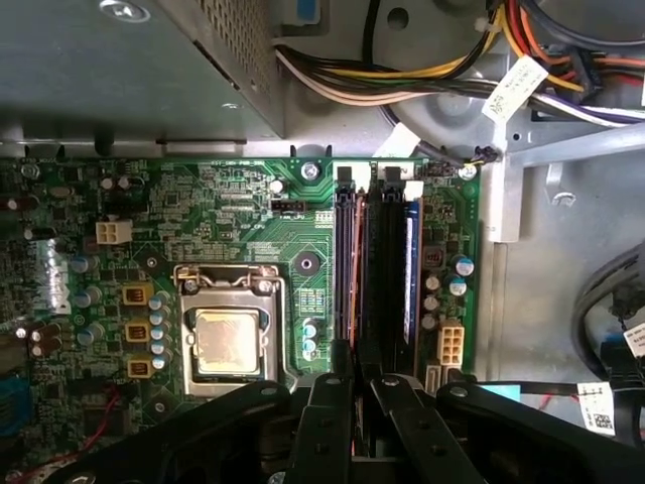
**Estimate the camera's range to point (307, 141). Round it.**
19 centimeters

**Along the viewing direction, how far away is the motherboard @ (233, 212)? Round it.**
19 centimeters

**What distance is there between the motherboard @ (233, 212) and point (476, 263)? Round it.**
12 centimeters

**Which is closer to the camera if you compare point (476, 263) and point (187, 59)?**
Point (187, 59)

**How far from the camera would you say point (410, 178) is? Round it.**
18 centimeters

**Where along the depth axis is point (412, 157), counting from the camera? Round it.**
18 centimeters

